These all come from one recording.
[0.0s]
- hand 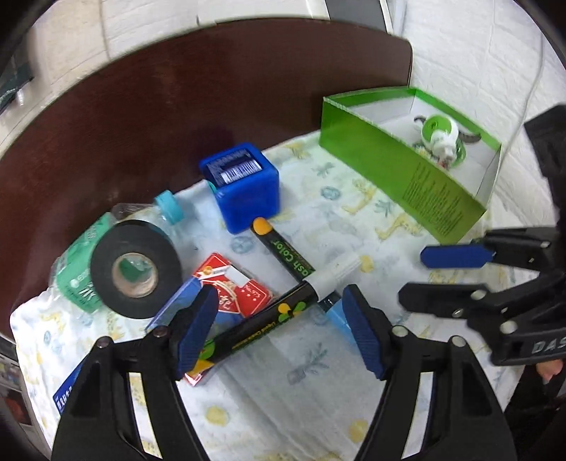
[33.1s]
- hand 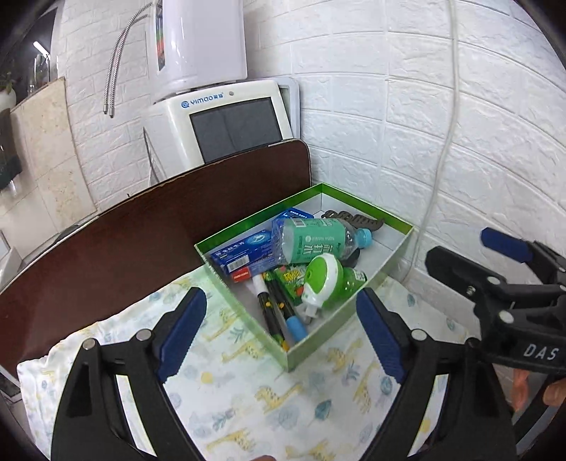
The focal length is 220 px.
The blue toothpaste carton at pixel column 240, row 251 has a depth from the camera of 31.1 centimeters.
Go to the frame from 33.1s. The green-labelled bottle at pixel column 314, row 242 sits 28.0 centimeters from the camera.
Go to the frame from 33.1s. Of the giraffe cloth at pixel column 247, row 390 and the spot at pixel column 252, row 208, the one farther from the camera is the spot at pixel column 252, row 208.
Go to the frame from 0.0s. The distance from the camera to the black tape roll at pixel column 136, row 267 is 13.2 centimeters.
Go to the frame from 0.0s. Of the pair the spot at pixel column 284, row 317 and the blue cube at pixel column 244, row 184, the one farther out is the blue cube at pixel column 244, row 184.
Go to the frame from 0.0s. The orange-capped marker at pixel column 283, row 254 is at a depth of 16.4 centimeters.
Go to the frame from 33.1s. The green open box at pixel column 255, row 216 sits 35.4 centimeters from the camera.
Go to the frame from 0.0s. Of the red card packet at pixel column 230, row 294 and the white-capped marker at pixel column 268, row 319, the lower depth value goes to the white-capped marker.
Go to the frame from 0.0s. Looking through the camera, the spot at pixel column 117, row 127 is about 11.9 centimeters away.
